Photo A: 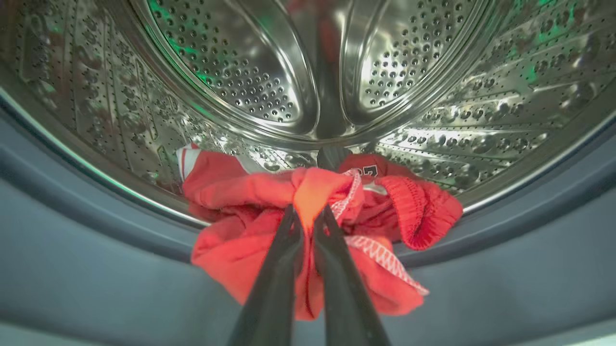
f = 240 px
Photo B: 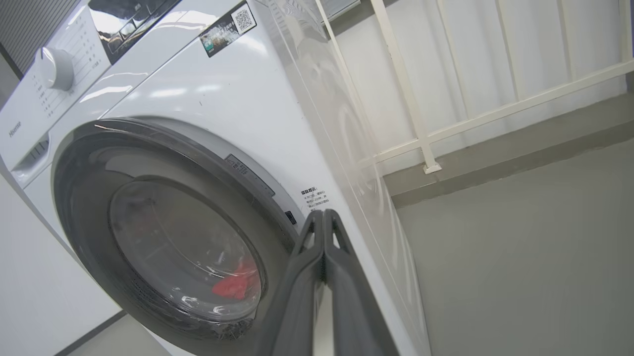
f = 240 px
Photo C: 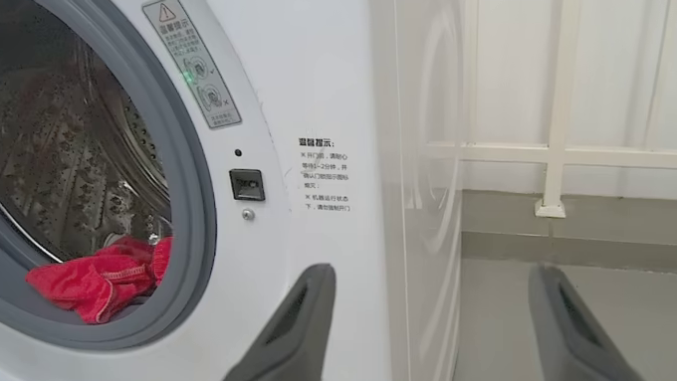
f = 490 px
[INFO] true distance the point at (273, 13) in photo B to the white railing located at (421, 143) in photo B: 93.0 centimetres
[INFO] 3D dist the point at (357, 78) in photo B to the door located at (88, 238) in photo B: 100.1 centimetres
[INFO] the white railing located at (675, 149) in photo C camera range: 99.5 centimetres
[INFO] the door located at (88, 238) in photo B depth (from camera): 41.2 centimetres
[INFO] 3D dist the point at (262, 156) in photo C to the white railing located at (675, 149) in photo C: 104.6 centimetres
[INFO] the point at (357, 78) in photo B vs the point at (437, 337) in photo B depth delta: 50.3 centimetres
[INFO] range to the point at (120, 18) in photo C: 32.1 centimetres
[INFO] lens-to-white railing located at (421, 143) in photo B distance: 105.4 centimetres
